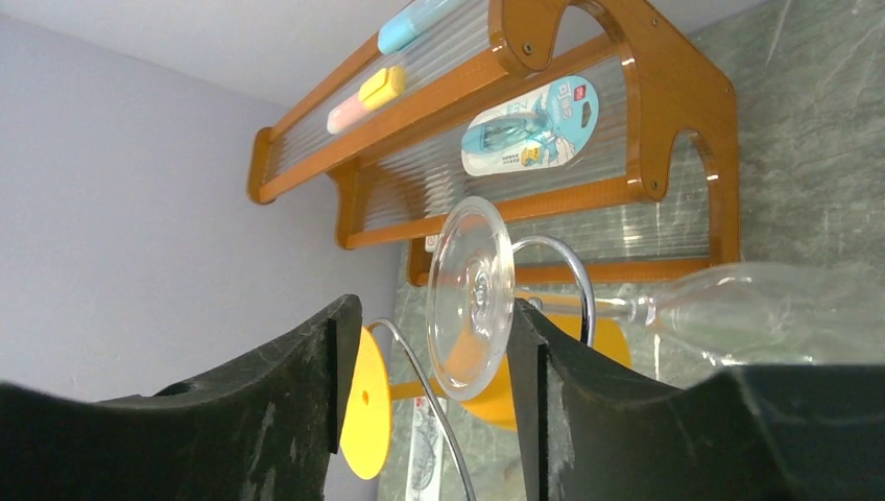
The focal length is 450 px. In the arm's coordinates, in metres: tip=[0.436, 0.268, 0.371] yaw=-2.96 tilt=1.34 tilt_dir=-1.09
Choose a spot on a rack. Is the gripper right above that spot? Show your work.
Rack: pixel (483, 57)
Spot straight below the gripper: (793, 359)
Error right in the picture: about -0.036 m
Error up in the picture: about 0.157 m
Picture right, in the arm's axes = (cos(yaw), sin(yaw)) = (cos(-2.96), sin(-2.96)) = (-0.984, -0.181)
Picture up, in the arm's axes = (-sin(yaw), cos(yaw)) = (0.181, -0.984)
Move = error right * picture right + error up * picture up = -0.036 * (-0.984, -0.181) + 0.157 * (0.181, -0.984) = (0.064, -0.148) m
New position = tip + move = (0.436, 0.268) + (0.064, -0.148) = (0.500, 0.120) m
Distance to move = sqrt(0.064^2 + (-0.148)^2) = 0.161 m
Lined up (within 0.02 m)? 0.161 >= 0.02, so no
